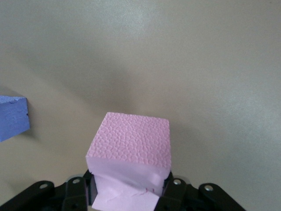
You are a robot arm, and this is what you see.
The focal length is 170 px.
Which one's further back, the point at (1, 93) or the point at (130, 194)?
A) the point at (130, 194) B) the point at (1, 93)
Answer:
B) the point at (1, 93)
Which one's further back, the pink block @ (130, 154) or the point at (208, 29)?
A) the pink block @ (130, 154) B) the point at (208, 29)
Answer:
B) the point at (208, 29)
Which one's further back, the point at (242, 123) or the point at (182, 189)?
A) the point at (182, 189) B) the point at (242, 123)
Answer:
B) the point at (242, 123)
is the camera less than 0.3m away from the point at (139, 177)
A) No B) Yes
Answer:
B) Yes
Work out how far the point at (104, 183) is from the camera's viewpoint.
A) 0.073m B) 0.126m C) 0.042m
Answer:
B) 0.126m
